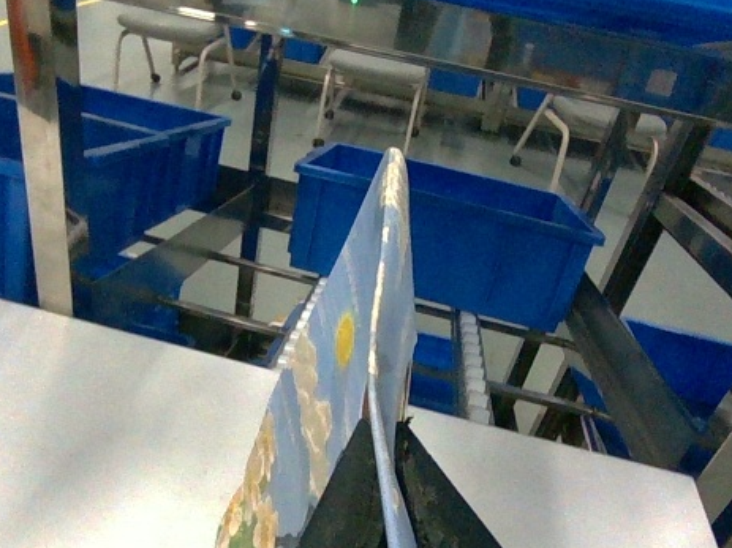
[request] The spot at pixel (603,338) to the spot at pixel (691,30), how far in millimeters?
[reply] about 611 millimeters
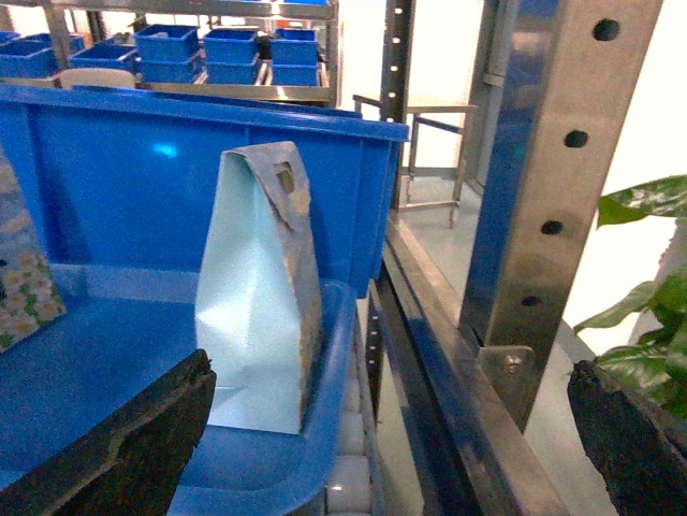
[request] The spot at pixel (240,277) to the spot at pixel (136,446), how far in millimeters?
[reply] about 147 millimeters
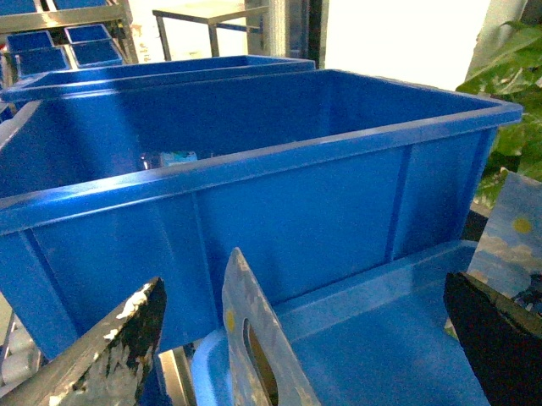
[request] The spot at pixel (99,225) to the spot at pixel (519,60), how far in millimeters?
[reply] about 1003 millimeters
